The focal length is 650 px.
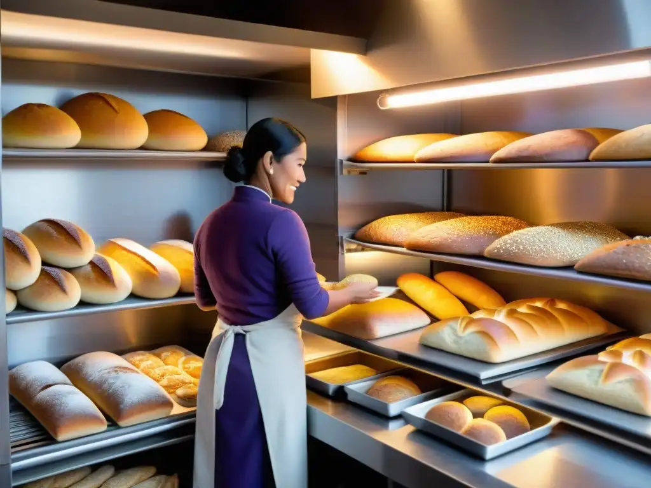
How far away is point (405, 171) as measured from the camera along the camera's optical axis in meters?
2.45

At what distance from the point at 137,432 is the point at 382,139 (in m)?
1.27

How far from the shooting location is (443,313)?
223 centimetres

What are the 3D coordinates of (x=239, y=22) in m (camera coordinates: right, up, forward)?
(-0.24, 0.62, 1.81)

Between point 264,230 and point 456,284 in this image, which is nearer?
point 264,230

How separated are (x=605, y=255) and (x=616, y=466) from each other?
483 millimetres

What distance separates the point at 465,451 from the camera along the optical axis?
1560mm

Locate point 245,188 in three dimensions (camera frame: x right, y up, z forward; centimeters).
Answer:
(-22, 15, 181)

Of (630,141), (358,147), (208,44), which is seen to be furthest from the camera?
(358,147)

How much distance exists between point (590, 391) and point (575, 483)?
0.21m

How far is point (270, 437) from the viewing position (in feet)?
6.08

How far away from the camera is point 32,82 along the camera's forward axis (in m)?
2.25

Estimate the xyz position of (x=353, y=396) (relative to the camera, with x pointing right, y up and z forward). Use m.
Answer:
(0.08, -0.44, 1.90)

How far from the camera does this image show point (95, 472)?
209 centimetres

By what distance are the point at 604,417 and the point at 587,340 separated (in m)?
0.48

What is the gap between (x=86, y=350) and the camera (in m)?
2.44

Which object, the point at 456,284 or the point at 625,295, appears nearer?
the point at 625,295

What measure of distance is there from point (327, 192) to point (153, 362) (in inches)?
34.1

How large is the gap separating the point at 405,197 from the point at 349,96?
0.46 metres

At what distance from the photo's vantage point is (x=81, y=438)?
1.87 m

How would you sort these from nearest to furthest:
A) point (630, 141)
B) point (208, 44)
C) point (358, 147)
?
point (630, 141)
point (208, 44)
point (358, 147)

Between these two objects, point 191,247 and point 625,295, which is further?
point 191,247

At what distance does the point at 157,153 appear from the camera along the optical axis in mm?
2117
